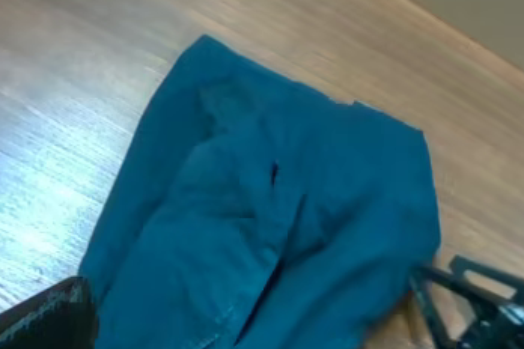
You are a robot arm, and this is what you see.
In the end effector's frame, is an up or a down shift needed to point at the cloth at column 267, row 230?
Down.
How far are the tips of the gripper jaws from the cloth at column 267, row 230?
Around 35.8 centimeters.
